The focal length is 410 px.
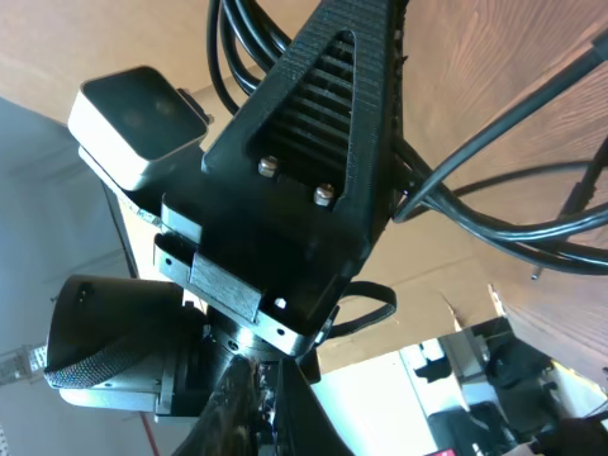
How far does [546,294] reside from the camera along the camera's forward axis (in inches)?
27.22

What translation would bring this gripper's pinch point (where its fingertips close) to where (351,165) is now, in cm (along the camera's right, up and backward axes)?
(2.2, 5.4, -3.4)

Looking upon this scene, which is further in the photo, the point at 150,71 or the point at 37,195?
the point at 37,195

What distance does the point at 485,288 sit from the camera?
0.98 meters

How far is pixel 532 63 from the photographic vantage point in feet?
1.53

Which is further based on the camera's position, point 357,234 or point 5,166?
point 5,166

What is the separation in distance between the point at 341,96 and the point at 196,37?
770mm

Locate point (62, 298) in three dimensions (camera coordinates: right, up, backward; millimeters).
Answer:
(-116, -34, -189)

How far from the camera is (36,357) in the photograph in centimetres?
228.9

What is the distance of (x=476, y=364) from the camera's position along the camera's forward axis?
3.59 metres

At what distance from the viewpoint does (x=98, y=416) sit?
3161 mm

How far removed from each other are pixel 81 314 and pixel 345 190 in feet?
0.46

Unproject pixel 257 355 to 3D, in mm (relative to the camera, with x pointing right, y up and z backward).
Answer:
(-21, -58, -187)

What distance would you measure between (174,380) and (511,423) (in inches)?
155.10

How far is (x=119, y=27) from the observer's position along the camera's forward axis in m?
0.67

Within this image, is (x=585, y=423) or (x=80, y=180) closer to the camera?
(x=585, y=423)

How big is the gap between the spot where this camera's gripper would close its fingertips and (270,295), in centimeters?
4.1

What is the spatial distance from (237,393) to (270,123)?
0.09 metres

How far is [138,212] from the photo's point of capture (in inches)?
6.67

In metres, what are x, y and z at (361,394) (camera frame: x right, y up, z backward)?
(0.489, -1.432, -3.584)

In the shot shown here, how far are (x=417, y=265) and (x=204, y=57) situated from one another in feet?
2.22

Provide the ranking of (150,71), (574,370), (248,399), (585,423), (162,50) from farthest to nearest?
(162,50) > (574,370) > (585,423) > (150,71) > (248,399)

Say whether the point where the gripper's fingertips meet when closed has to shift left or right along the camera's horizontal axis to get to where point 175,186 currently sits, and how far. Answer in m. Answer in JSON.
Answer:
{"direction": "left", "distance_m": 0.038}

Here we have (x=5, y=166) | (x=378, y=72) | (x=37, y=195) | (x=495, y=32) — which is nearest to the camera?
(x=378, y=72)

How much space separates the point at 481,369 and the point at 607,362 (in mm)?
3329

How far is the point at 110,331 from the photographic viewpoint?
186 mm

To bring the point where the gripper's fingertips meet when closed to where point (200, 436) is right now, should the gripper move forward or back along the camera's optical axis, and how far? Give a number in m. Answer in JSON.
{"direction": "back", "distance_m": 0.036}
